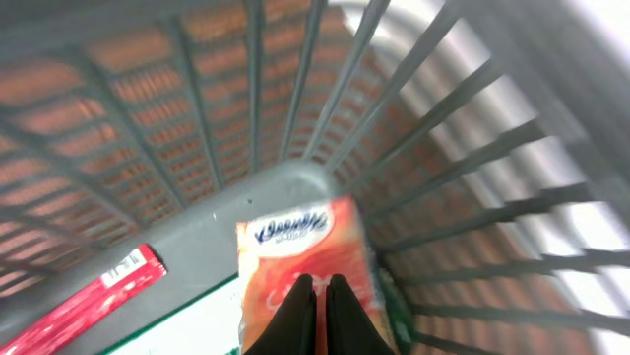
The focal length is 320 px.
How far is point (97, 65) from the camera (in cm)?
12.1
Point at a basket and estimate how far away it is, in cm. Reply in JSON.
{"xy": [444, 177], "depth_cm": 21.3}
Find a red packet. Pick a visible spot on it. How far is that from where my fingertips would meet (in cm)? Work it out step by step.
Where the fingertips would meet: pixel (314, 291), depth ≈ 9.5 cm
Red packet: pixel (94, 295), depth ≈ 26.0 cm
Ahead = object depth - fingertip depth = 26.0 - 9.5 = 16.5 cm
Right of the fingertips ≈ -18.3 cm
Down from the fingertips ≈ 6.3 cm
Distance = sqrt(ahead^2 + right^2 + down^2) = sqrt(16.5^2 + (-18.3)^2 + 6.3^2) = 25.4 cm
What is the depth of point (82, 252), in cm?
25.1
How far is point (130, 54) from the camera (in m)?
0.126
